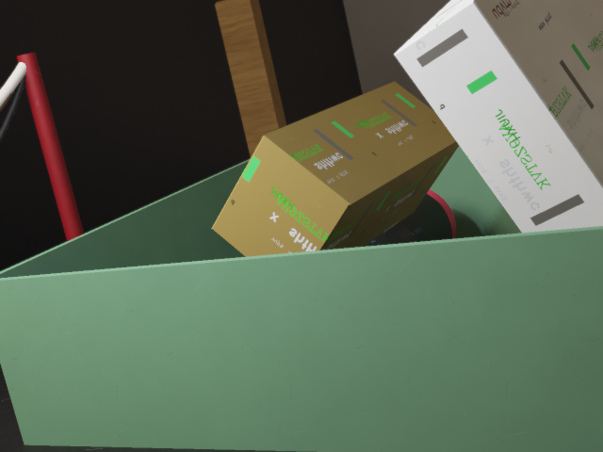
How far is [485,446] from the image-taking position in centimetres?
57.8

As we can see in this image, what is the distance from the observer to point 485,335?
0.559 m

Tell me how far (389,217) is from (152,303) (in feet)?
0.606

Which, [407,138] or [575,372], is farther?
[407,138]

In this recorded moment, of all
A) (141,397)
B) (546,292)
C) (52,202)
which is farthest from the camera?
(52,202)

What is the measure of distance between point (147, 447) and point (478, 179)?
413 millimetres

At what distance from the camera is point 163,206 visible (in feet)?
2.958

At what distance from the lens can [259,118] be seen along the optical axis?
234.2 centimetres

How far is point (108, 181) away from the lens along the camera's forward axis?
435.5 cm

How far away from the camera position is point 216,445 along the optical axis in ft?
2.193

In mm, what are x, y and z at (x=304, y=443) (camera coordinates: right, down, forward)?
(2, 128, 635)

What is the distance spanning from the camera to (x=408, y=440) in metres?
0.600

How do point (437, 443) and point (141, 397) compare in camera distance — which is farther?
point (141, 397)

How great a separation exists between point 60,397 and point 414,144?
291 millimetres

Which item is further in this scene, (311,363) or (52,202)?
(52,202)

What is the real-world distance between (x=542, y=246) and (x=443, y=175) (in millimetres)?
450

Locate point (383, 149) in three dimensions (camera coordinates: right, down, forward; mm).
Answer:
(53, -50, 699)

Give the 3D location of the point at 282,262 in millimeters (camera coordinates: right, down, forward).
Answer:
(-11, 20, 606)

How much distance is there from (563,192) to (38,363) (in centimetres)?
36.0

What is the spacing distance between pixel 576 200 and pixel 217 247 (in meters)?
0.413

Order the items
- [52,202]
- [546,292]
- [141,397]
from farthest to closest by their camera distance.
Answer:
[52,202]
[141,397]
[546,292]

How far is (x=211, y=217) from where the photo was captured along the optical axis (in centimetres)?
95.9

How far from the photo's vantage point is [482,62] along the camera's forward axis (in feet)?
2.000
